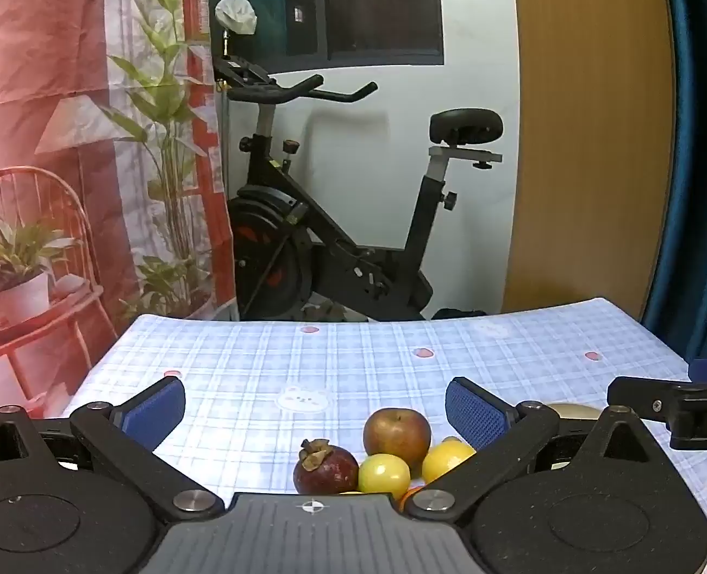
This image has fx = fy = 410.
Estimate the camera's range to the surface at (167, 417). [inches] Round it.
5 in
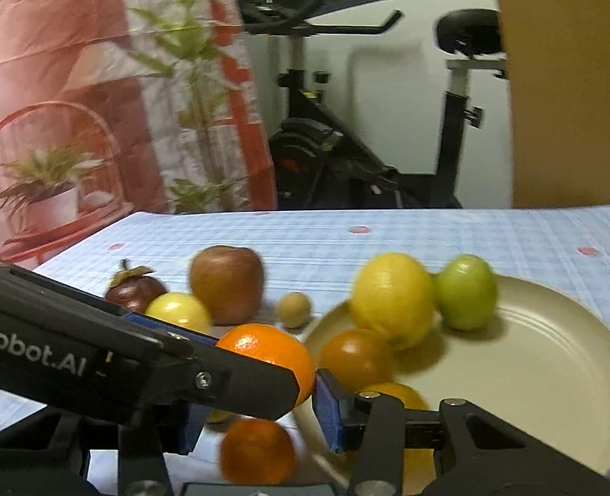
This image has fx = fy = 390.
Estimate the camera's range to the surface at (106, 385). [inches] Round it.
2 in
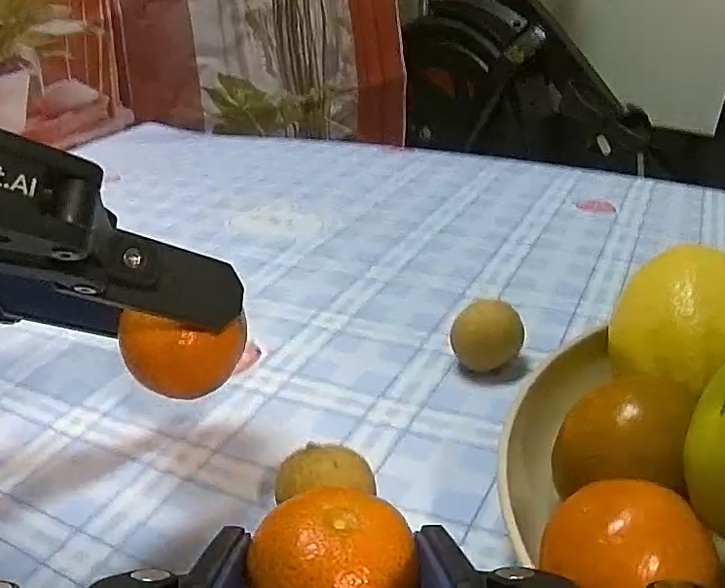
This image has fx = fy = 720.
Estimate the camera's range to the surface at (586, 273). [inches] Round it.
13 in
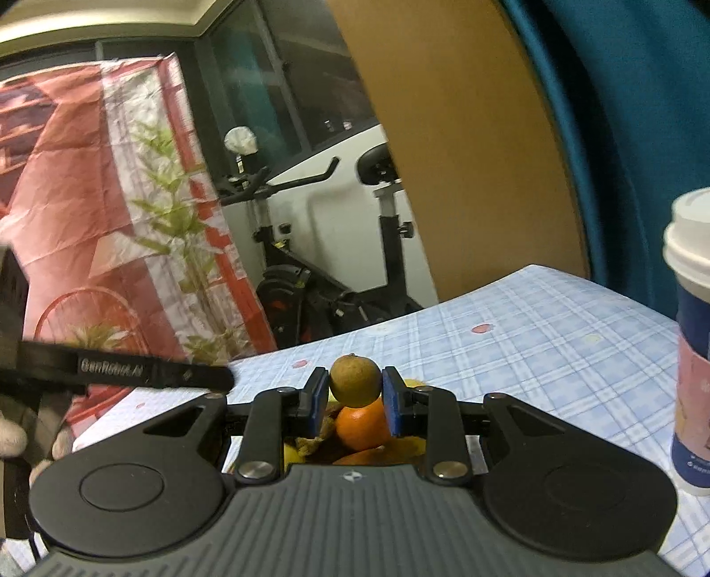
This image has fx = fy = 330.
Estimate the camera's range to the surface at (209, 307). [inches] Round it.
46 in
